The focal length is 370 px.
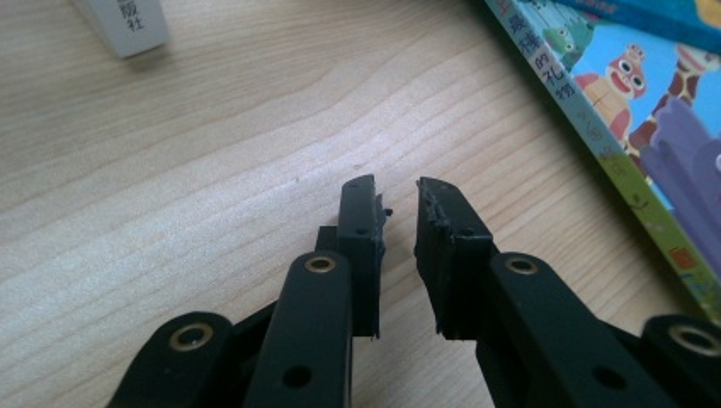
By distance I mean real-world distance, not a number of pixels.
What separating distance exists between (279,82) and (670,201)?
131 millimetres

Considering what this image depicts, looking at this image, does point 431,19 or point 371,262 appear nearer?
point 371,262

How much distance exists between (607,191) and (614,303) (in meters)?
0.042

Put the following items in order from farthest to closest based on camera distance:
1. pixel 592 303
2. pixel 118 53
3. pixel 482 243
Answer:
1. pixel 592 303
2. pixel 118 53
3. pixel 482 243

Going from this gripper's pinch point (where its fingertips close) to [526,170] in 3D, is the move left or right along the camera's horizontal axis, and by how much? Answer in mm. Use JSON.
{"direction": "right", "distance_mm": 50}

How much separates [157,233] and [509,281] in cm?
8.7

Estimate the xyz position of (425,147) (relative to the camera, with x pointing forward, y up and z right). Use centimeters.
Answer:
(12.6, 1.9, 2.2)

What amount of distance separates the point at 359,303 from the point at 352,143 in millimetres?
59

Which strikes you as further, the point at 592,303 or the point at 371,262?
the point at 592,303

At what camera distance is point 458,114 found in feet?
0.437

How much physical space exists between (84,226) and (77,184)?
0.012 meters

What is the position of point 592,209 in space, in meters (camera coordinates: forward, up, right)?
(0.135, -0.002, 0.085)

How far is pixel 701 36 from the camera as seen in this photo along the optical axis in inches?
5.49

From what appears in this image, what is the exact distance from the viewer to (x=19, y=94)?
0.100m

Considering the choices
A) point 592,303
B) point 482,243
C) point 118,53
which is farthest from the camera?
point 592,303

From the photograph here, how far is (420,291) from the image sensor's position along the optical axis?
4.36 inches

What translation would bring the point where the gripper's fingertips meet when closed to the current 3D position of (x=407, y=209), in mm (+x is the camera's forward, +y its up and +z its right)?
(6, 0, 5)

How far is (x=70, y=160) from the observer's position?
0.323ft

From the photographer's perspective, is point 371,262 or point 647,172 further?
point 647,172

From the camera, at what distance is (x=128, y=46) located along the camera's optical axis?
10.2 cm

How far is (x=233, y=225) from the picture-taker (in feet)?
0.340

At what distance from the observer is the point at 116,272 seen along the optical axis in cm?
9.3

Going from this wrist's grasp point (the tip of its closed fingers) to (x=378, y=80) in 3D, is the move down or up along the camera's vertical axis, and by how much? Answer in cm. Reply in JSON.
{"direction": "up", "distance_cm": 4.5}

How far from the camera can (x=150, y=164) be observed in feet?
0.338

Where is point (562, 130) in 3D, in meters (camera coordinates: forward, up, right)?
(0.143, 0.029, 0.078)

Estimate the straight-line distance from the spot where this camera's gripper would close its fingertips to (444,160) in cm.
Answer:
2.9

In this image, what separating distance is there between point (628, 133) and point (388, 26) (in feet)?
0.298
